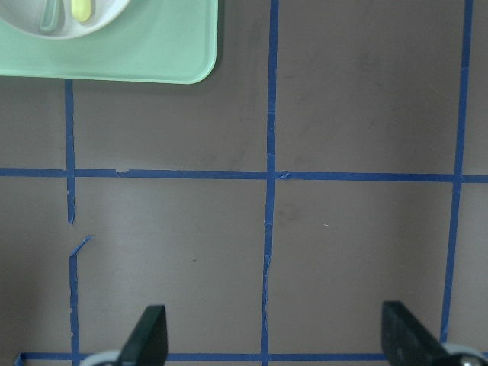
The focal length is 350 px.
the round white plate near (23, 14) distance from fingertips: 44 centimeters
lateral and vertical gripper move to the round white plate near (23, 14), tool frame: left: 27 centimeters, then up: 23 centimeters
